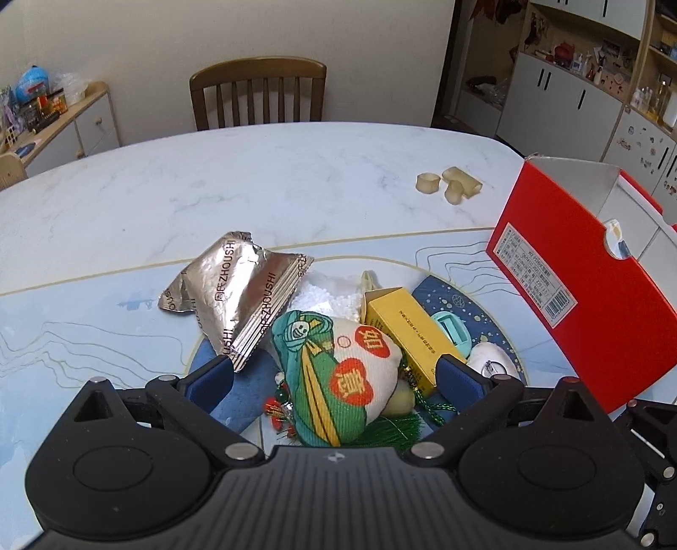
So how far is the chair at x=259, y=69 from the embroidered sachet at x=338, y=372?
A: 58.8 cm
B: 105.2 cm
C: 336.4 cm
D: 188.1 cm

B: 105.2 cm

How far is the bench at x=295, y=178 from where the picture was taken?
A: 36.0 cm
B: 22.6 cm

A: 36.0 cm

Pixel x=161, y=302 is how far from the bench at x=295, y=178?
A: 67.1 cm
B: 21.5 cm
C: 38.0 cm

B: 21.5 cm

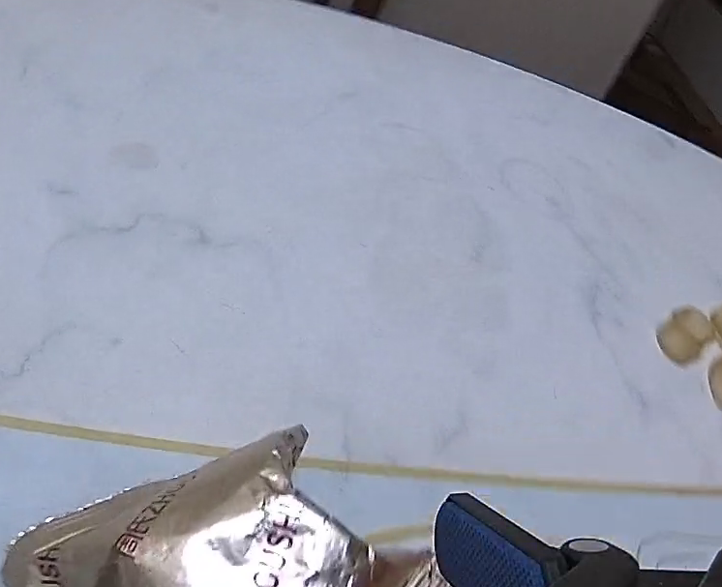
So how far is pixel x=553, y=162 from the silver foil packet at x=213, y=584?
A: 32.6 cm
B: 58.6 cm

A: 32.6 cm

How far is pixel x=553, y=162 from where the picture was taken?
A: 41.1 cm
B: 9.3 cm
C: 19.6 cm

A: 41.1 cm

Pixel x=534, y=382 is how far from pixel x=451, y=368?
A: 6.9 cm
B: 11.7 cm
C: 20.0 cm
D: 4.0 cm

D: 4.0 cm

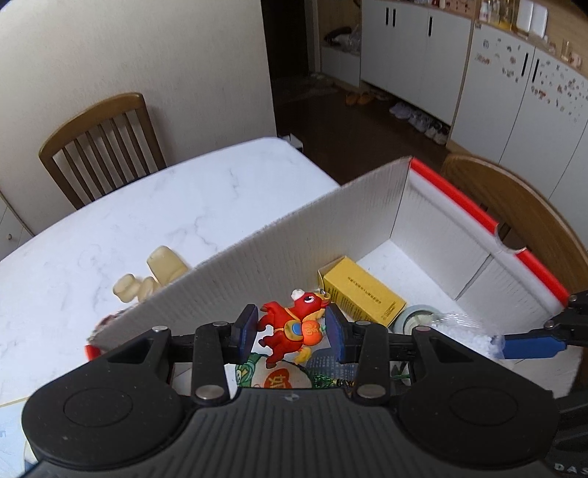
So how far is the red horse keychain at x=292, y=324 from the white box at x=316, y=236?
A: 3.4 cm
B: 7.9 cm
C: 5.2 cm
D: 12.0 cm

B: 7.9 cm

How far is pixel x=499, y=264 from where the picture was taken?
A: 32.3 cm
B: 17.0 cm

B: 17.0 cm

Pixel x=515, y=167 is how far from pixel x=373, y=448?
A: 183.6 cm
B: 89.4 cm
C: 43.5 cm

A: 183.6 cm

